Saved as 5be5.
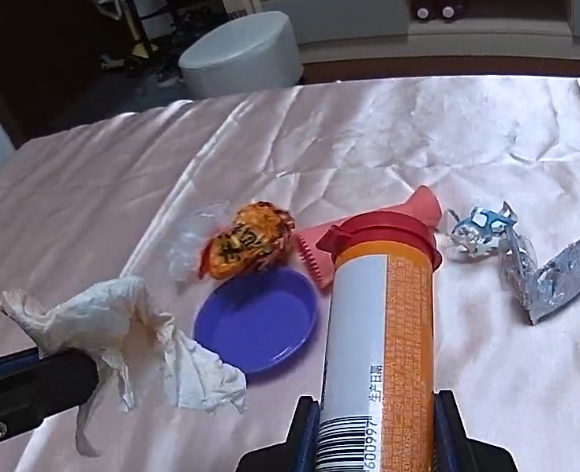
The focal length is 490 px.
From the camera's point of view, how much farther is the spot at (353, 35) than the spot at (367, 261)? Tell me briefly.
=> About 136.0 centimetres further away.
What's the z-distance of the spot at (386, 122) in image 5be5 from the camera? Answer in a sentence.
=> Its depth is about 42.2 centimetres.
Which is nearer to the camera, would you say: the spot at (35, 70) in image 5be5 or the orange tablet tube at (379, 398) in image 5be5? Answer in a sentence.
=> The orange tablet tube at (379, 398) in image 5be5 is in front.
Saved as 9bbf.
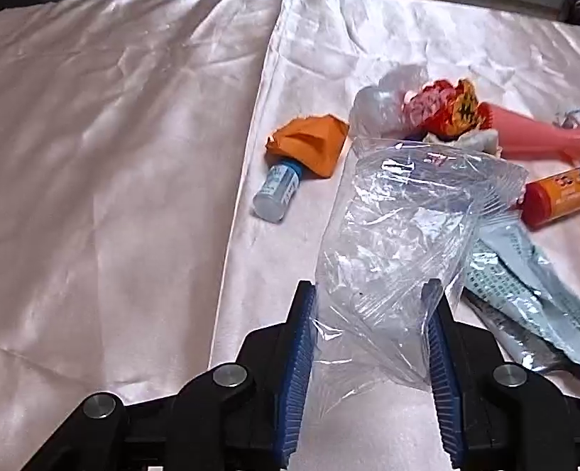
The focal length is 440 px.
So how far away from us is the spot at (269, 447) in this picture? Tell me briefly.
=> Somewhere near 6.8 centimetres.
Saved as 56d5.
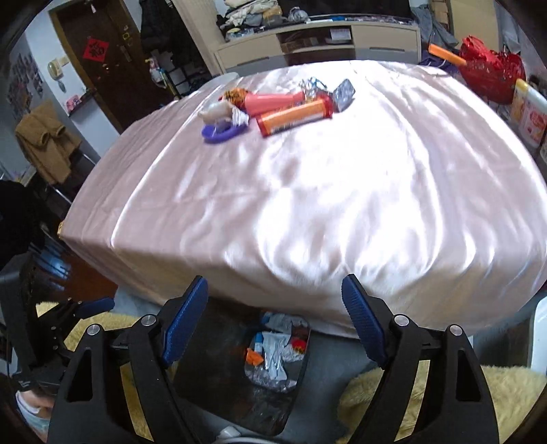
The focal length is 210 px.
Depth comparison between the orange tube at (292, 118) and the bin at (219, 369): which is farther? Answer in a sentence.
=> That would be the bin.
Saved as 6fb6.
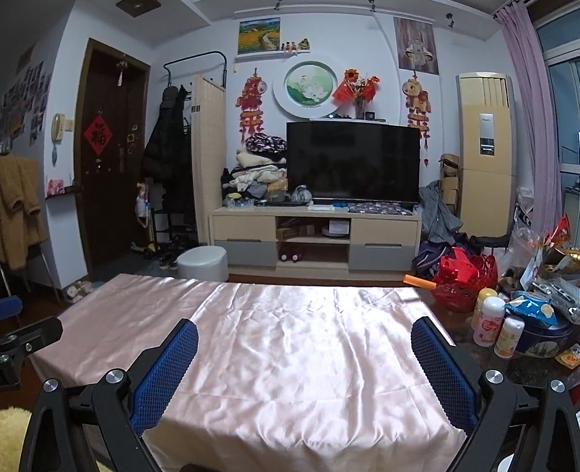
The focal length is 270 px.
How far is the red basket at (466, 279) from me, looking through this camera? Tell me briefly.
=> Somewhere near 57.3 centimetres.
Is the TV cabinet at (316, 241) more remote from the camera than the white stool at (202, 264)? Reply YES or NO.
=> YES
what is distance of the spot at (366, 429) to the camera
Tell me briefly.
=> Maybe 29.2 centimetres.
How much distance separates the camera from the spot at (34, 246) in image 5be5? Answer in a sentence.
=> The spot at (34, 246) in image 5be5 sits about 45.8 centimetres away.
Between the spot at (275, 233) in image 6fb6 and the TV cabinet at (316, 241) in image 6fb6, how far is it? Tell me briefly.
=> Close to 28.8 centimetres.
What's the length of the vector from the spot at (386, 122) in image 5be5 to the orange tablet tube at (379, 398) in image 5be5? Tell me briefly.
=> About 35.5 centimetres, straight-line.
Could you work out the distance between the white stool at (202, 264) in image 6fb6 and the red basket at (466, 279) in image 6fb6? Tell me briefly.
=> approx 133.0 centimetres
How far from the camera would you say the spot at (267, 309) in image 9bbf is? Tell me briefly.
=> Around 22.0 centimetres.
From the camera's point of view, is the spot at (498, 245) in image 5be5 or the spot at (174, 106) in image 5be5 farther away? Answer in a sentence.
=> It's the spot at (174, 106) in image 5be5.
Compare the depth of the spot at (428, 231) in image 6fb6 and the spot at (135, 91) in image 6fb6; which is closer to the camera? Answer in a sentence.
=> The nearer one is the spot at (428, 231) in image 6fb6.
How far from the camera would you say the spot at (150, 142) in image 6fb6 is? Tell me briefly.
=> Maybe 212.1 centimetres.
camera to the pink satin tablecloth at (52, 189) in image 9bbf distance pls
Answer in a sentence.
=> That's 27.2 centimetres.
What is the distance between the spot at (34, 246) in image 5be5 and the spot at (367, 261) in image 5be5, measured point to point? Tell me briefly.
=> Just about 44.1 centimetres.
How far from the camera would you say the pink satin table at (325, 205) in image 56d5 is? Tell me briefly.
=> About 17.0 centimetres from the camera.
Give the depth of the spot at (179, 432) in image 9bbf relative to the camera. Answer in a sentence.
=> The camera is 6.7 centimetres from the spot at (179, 432) in image 9bbf.
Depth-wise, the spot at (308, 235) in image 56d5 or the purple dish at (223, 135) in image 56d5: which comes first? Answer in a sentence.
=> The spot at (308, 235) in image 56d5 is nearer.
